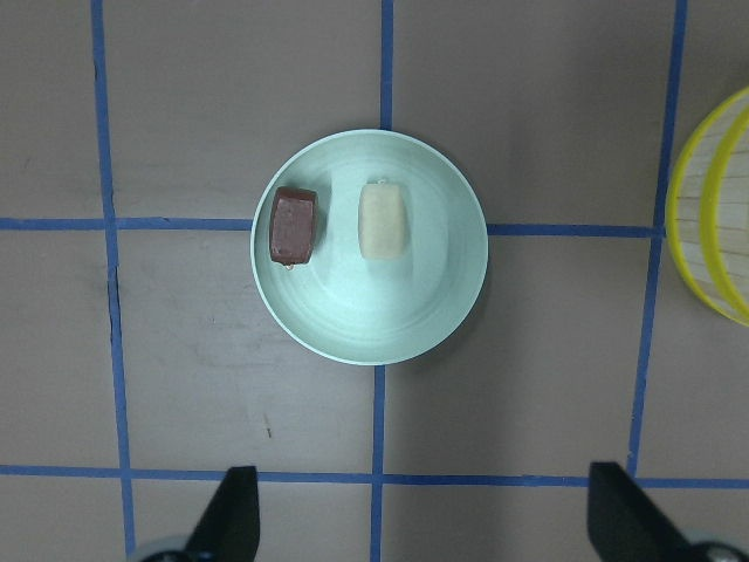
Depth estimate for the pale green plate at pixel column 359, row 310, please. Approximately 19.1 inches.
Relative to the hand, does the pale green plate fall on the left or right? Left.
